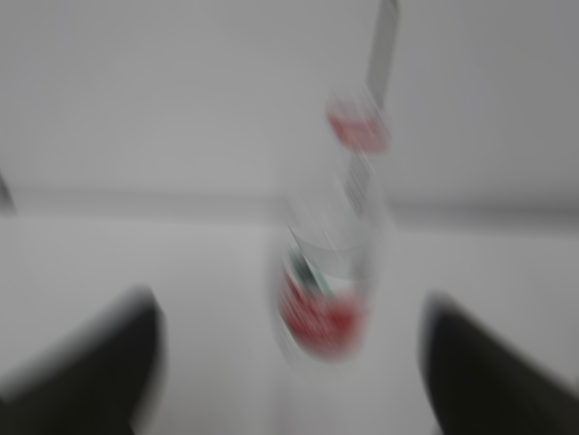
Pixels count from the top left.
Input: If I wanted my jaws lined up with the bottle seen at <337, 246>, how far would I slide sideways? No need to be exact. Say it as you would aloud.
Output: Right: twenty-seven millimetres.
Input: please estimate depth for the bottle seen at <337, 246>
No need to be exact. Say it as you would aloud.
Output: Two hundred eighty-five millimetres.
